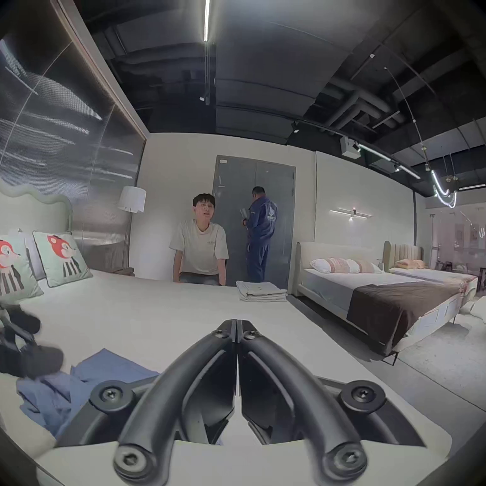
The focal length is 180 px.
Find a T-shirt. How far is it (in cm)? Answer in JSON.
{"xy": [201, 247], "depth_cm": 149.9}
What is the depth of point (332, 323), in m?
1.752
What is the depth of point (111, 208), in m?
2.062
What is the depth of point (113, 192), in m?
2.033
